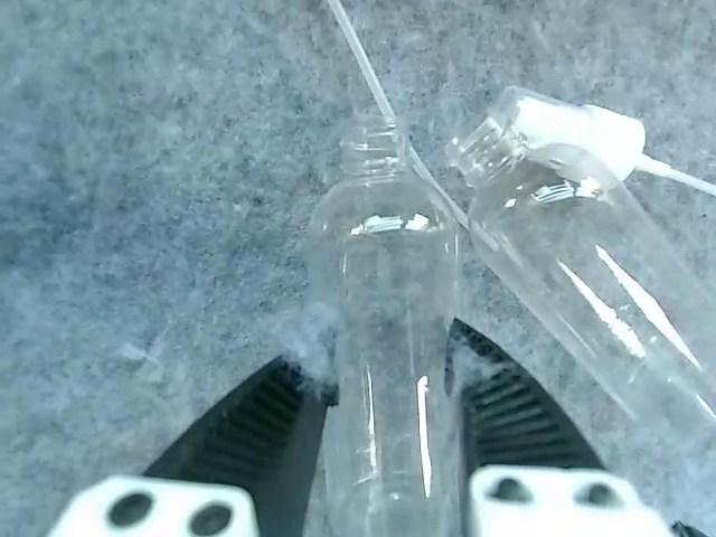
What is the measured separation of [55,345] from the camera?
0.424ft

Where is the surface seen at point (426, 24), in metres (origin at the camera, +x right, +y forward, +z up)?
(0.018, 0.135, 0.065)

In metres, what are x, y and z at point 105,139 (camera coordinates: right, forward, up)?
(-0.062, 0.125, 0.032)

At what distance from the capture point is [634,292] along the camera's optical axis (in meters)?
0.150

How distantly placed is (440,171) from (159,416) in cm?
10.0

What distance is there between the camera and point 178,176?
129 mm

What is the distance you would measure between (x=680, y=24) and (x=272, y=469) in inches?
6.49

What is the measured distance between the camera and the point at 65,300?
128 millimetres

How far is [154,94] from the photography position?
4.95 inches

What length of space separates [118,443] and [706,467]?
0.608ft

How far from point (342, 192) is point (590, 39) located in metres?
0.083

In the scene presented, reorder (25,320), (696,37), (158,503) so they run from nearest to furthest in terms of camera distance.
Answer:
1. (158,503)
2. (25,320)
3. (696,37)

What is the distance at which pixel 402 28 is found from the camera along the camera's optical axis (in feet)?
0.440

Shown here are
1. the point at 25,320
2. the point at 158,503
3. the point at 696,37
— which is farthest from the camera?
the point at 696,37

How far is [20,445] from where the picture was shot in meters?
0.131

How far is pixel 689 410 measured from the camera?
6.49 inches

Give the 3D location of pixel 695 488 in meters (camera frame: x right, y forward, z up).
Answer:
(0.114, 0.170, -0.074)

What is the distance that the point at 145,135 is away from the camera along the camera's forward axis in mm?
127

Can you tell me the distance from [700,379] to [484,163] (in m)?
0.102

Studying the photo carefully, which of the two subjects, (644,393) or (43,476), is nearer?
(43,476)

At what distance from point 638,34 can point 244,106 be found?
11.4cm

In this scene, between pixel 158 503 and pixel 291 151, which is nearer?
pixel 158 503
